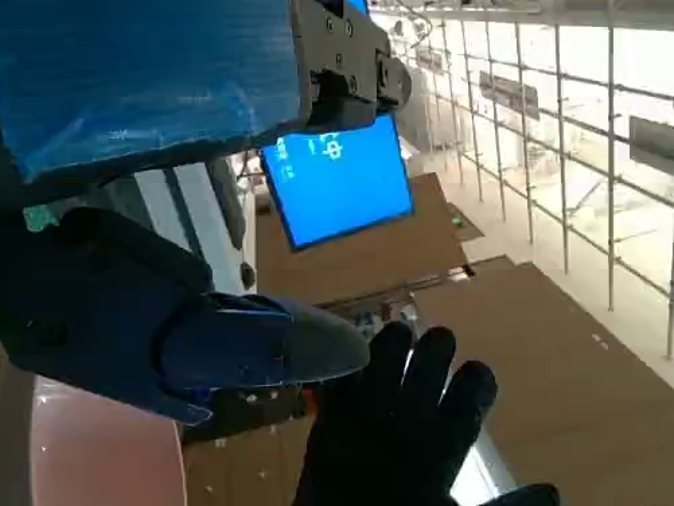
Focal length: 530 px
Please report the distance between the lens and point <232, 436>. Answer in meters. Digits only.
2.770
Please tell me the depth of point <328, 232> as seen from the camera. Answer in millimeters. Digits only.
1377
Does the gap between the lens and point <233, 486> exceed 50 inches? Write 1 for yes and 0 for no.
1
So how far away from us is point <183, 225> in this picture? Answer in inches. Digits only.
45.4
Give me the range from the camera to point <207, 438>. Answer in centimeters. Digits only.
278.6
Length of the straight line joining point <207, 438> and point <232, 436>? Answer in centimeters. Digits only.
13.4
